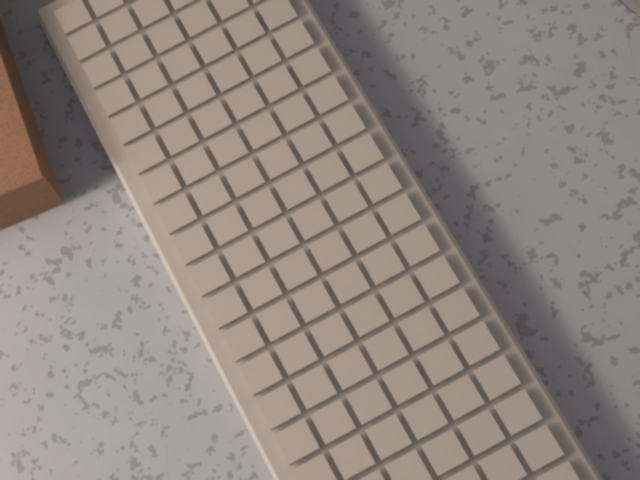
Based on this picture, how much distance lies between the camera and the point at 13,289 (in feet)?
2.444

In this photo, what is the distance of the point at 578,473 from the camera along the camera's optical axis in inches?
25.80

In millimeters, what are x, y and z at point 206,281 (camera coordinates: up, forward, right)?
(-20, 713, -55)

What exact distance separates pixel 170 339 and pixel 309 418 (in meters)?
0.086

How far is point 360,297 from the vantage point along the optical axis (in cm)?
70.2

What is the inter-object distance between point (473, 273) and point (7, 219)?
240 mm

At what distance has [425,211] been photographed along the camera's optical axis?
2.341ft

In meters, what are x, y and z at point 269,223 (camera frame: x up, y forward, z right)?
(0.008, 0.723, -0.025)

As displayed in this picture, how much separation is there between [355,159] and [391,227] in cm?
4.1

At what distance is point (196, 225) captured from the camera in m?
0.725

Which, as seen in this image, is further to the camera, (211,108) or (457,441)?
(211,108)

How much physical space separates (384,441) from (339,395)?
0.032 meters

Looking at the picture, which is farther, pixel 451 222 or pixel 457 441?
pixel 451 222

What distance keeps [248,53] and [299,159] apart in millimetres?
66

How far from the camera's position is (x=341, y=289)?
0.701 m

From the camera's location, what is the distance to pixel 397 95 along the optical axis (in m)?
0.755

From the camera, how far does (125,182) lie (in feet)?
2.438

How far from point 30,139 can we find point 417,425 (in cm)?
24.2

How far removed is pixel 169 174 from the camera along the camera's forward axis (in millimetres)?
738

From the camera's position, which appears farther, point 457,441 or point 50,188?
point 50,188

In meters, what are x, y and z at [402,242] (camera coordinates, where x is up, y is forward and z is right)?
(-0.001, 0.706, 0.040)
